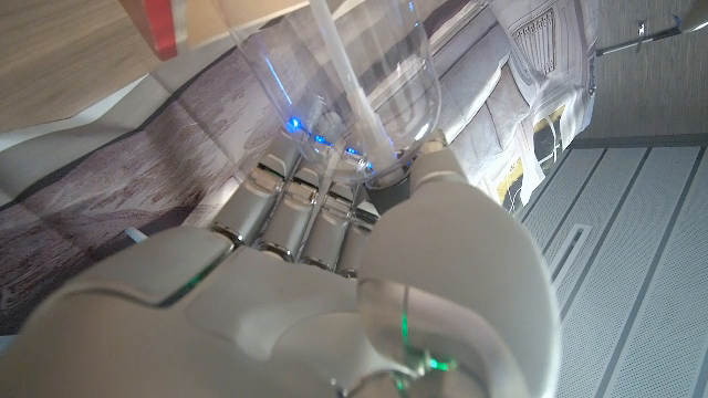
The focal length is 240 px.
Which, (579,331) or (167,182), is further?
(579,331)

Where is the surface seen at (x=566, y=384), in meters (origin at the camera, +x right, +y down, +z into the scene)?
(0.917, 0.699, 1.034)

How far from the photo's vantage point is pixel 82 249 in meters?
0.305

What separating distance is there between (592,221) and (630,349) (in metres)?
0.678

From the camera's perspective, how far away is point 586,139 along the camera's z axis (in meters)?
1.819

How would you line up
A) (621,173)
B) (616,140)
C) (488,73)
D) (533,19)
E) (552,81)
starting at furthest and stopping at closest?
(616,140) > (621,173) > (552,81) > (533,19) > (488,73)

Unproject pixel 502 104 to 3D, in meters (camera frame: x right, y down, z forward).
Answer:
(0.427, -0.258, 0.682)

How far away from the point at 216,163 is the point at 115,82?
15.5 centimetres

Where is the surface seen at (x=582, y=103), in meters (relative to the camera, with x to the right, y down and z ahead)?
(0.849, -0.342, 0.893)

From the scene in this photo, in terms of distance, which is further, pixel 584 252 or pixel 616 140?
pixel 616 140

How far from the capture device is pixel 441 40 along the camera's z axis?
0.568 meters

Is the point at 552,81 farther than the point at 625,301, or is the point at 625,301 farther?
the point at 625,301

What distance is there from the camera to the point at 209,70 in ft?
1.354

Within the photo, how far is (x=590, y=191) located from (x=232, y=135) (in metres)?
2.076

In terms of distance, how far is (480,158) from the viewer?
64.4 cm

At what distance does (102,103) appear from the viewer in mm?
356

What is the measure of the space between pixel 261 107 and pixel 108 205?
0.262 meters

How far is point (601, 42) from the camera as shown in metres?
1.435

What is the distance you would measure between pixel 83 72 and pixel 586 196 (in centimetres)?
221.1

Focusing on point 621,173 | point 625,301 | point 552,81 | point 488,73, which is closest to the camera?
point 488,73

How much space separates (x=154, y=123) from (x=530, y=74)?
98.3cm

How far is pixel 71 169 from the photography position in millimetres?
305

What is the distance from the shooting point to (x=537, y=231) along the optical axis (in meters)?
1.562
